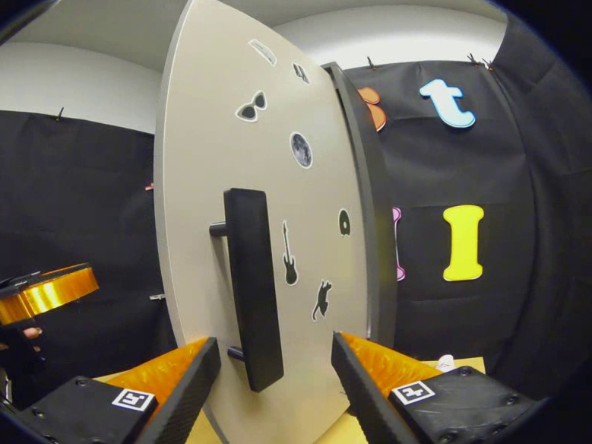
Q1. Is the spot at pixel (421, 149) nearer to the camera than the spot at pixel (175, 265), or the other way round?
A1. spot at pixel (175, 265)

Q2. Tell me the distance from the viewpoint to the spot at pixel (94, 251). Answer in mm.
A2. 925

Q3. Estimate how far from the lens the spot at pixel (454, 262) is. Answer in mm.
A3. 709

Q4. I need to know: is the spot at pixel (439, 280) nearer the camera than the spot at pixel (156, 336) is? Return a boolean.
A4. true

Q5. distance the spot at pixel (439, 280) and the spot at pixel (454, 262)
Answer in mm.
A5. 88

